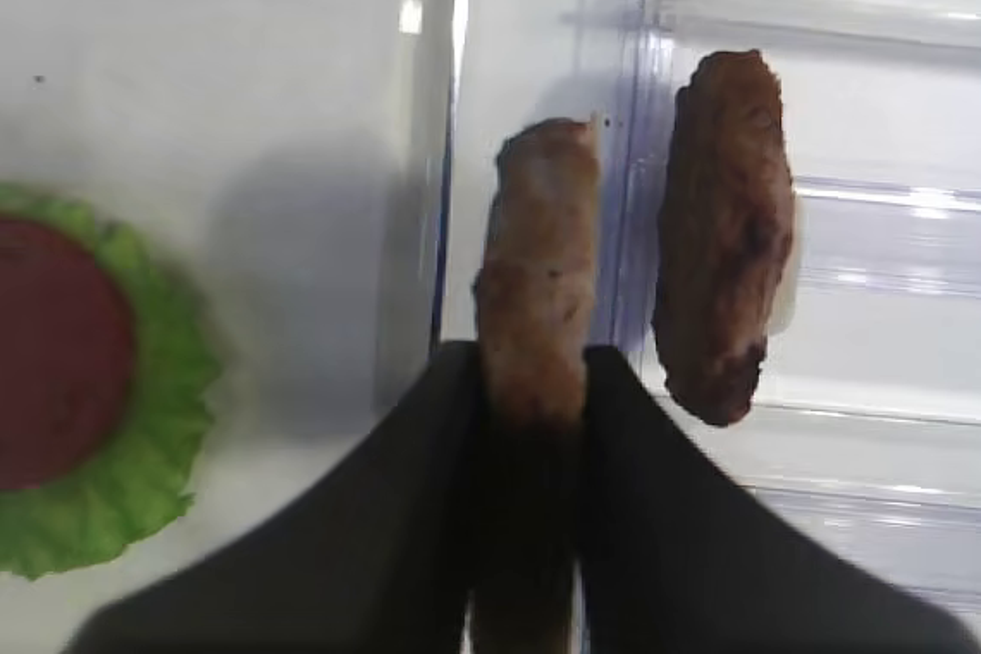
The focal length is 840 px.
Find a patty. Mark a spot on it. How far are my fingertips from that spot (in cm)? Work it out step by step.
Where the fingertips would meet: at (536, 387), depth ≈ 12.2 cm
Patty: at (59, 319), depth ≈ 23.5 cm
Ahead = object depth − fingertip depth = 23.5 − 12.2 = 11.3 cm
Right of the fingertips ≈ -13.2 cm
Down from the fingertips ≈ 0.4 cm
Straight-line distance = √(ahead² + right² + down²) = √(11.3² + (-13.2)² + 0.4²) = 17.4 cm
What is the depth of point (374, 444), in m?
0.087
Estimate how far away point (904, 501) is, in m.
0.275
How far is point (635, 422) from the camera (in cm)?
9.3
